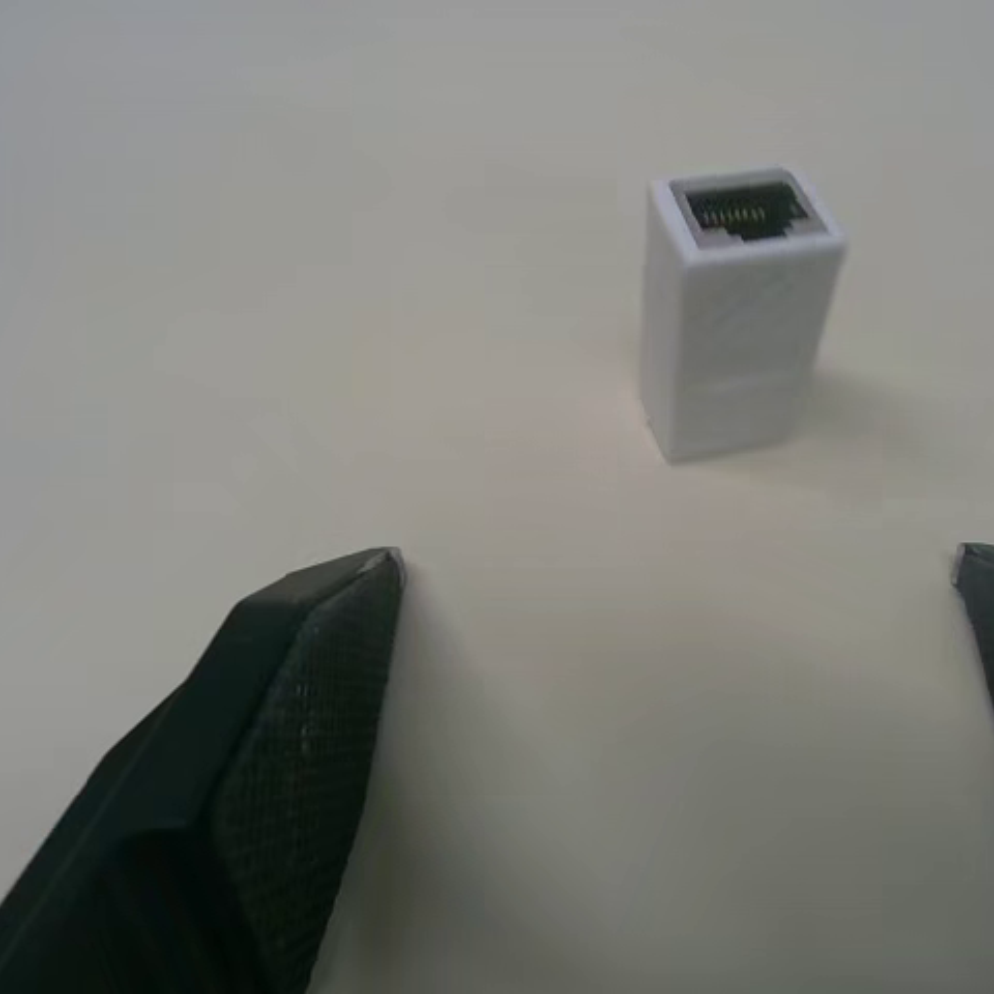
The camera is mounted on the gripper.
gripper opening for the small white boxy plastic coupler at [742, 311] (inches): 0.9
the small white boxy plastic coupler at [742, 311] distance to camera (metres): 0.096
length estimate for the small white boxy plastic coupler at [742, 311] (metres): 0.037
